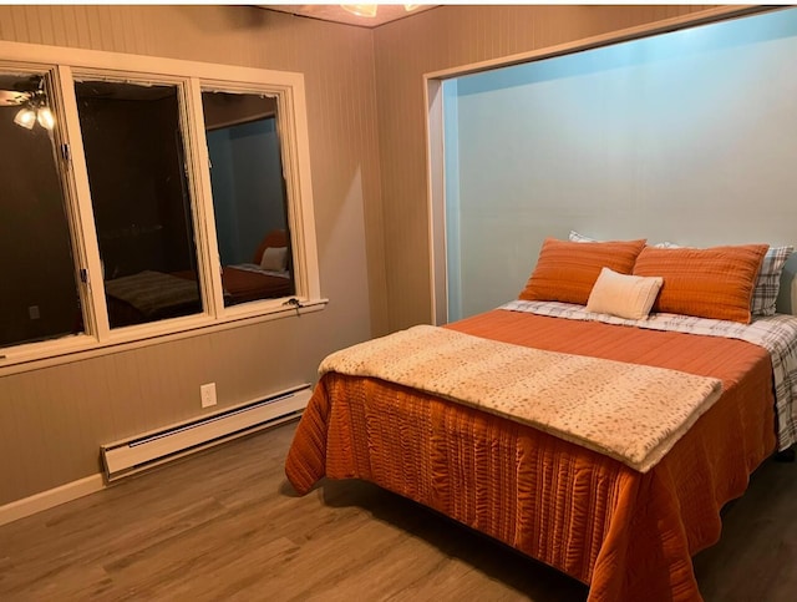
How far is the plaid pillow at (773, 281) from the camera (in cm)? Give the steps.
Edges: (781, 245), (760, 316)
Actual size ≈ 35.2 cm
Size in pixels = √((781 - 760)² + (316 - 245)²) = 74 px
Focal length ≈ 570 px
Depth = focal length × actual size / size in pixels = 570 × 35.2 / 74 = 271.1 cm
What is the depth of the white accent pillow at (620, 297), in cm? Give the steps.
Edges: (592, 288), (655, 300)
Actual size ≈ 32.9 cm
Size in pixels = √((655 - 592)² + (300 - 288)²) = 64 px
Depth = focal length × actual size / size in pixels = 570 × 32.9 / 64 = 293.0 cm
